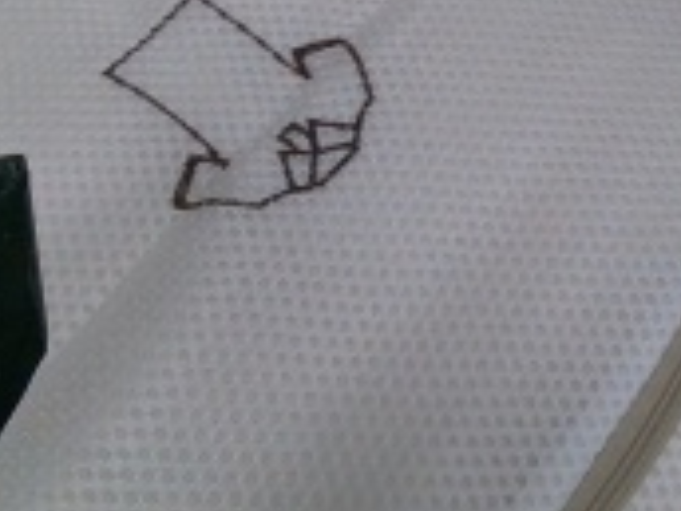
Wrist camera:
Q: how far away is pixel (100, 501) from the camera in this shot
A: 18.9 cm
Q: Find out if pixel (215, 120) is farther than 50 cm from the camera
Answer yes or no.
A: no
Q: what is distance of pixel (409, 489) to the camera
A: 19.1 cm
